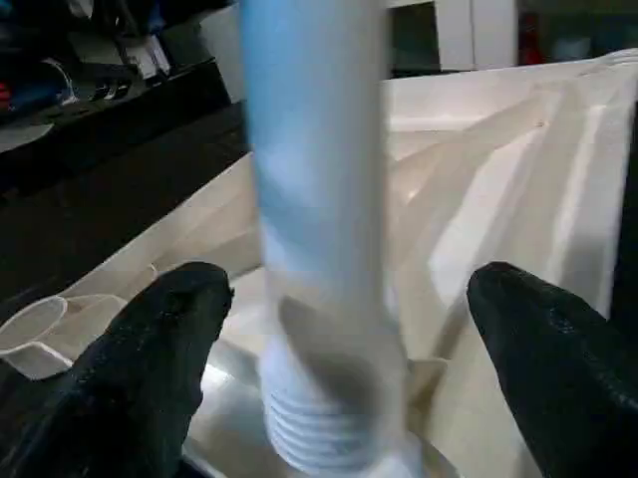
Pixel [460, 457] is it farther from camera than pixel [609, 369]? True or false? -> true
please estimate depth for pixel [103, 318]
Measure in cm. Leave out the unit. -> 30.0
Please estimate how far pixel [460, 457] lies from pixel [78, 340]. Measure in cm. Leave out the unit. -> 27.3
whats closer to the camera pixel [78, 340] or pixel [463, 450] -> pixel [463, 450]
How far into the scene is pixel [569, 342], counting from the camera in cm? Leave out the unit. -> 7.7
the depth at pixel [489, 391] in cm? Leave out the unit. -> 18.7
